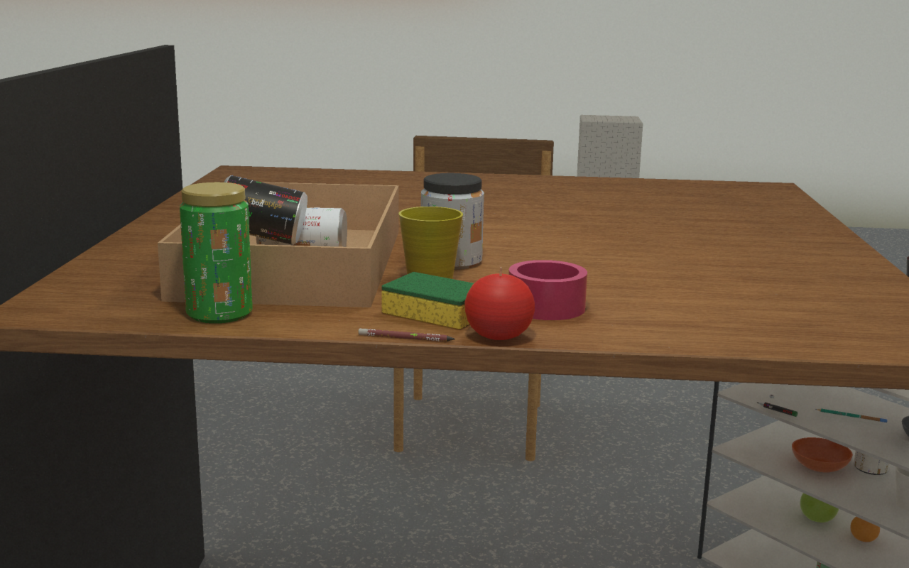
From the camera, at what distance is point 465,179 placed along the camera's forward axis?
143.5 cm

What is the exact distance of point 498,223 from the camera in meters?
1.711

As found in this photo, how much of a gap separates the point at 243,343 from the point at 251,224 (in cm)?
26.9

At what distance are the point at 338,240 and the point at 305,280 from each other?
201 mm

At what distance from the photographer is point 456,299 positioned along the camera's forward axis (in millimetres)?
1200

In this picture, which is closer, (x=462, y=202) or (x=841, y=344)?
(x=841, y=344)

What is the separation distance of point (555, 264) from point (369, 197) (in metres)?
0.421

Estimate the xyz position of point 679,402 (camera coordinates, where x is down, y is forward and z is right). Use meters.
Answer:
(0.384, 3.372, 0.729)

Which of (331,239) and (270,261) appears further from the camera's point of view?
(331,239)

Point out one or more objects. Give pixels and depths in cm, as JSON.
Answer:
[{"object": "jar", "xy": [216, 252], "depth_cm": 118.1}]

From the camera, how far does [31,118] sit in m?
1.508

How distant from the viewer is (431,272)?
1.351 m

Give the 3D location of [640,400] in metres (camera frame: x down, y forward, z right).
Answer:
(0.380, 3.378, 0.603)

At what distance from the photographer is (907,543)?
227.9 centimetres

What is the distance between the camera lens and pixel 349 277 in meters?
1.268

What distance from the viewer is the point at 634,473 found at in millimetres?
2887

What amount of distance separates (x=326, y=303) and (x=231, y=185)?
18.5 cm

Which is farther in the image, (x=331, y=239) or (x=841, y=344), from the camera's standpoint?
(x=331, y=239)
